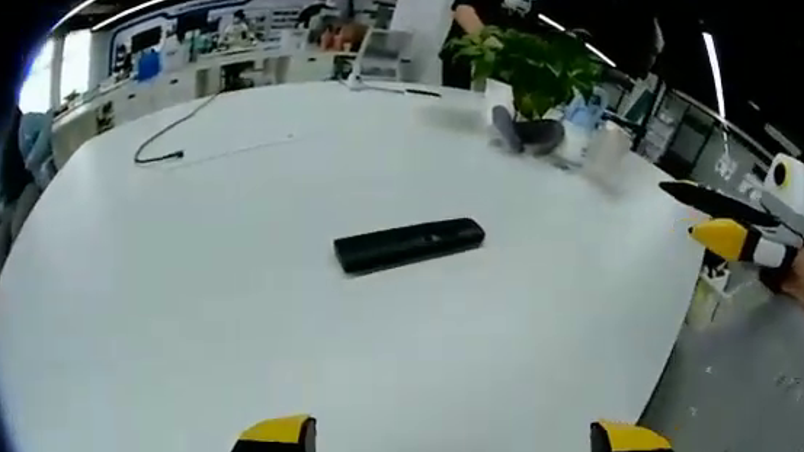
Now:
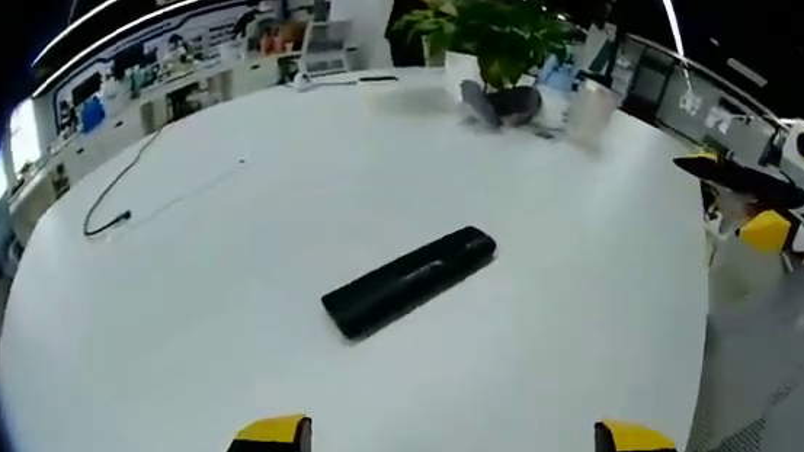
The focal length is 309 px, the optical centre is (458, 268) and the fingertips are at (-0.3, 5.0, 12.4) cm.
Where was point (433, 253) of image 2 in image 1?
[432, 229]
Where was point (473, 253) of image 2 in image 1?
[463, 239]
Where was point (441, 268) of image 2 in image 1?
[435, 241]
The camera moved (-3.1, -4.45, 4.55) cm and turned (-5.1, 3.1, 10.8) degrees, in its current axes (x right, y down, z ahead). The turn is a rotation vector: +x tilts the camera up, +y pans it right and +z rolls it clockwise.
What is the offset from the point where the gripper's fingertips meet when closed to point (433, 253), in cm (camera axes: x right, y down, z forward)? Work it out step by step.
Same point in image 1: (432, 229)
Lens distortion: small
With the camera's turn undone = (432, 229) rotated by (5.1, -3.1, -10.8) degrees = (405, 208)
Parallax in y = 208 − 253 = -45 px
Pixels from centre = 208 − 268 = -60 px
Depth = (focal length × move down − pixels from centre × move ahead) / parallax = (309 × (-4.45) − (-60) × 4.55) / (-45) = (-1375.05 − (-273)) / (-45) = -1102.05 / (-45) = 24.5 cm
Right of the camera = (x − centre x) × depth / focal length = (433 − 458) × 24.5 / 309 = -2.0 cm
Down from the camera = (y − centre y) × depth / focal length = (253 − 268) × 24.5 / 309 = -1.2 cm
Offset = (right, down, depth) − fingertips = (-2.0, -1.2, 24.5) − (-0.3, 5.0, 12.4) = (-1.7, -6.2, 12.1) cm
Would the fingertips close on that exact spot? no
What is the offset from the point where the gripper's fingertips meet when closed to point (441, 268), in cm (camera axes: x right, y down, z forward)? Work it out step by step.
Same point in image 1: (435, 241)
Lens distortion: small
With the camera's turn undone = (435, 241) rotated by (5.1, -3.1, -10.8) degrees = (410, 219)
Parallax in y = 219 − 268 = -49 px
Pixels from centre = 219 − 268 = -49 px
Depth = (focal length × move down − pixels from centre × move ahead) / parallax = (309 × (-4.45) − (-49) × 4.55) / (-49) = (-1375.05 − (-222.95)) / (-49) = -1152.1 / (-49) = 23.5 cm
Right of the camera = (x − centre x) × depth / focal length = (441 − 458) × 23.5 / 309 = -1.3 cm
Down from the camera = (y − centre y) × depth / focal length = (268 − 268) × 23.5 / 309 = 0.0 cm
Offset = (right, down, depth) − fingertips = (-1.3, 0.0, 23.5) − (-0.3, 5.0, 12.4) = (-1.0, -5.0, 11.1) cm
Would the fingertips close on that exact spot? no
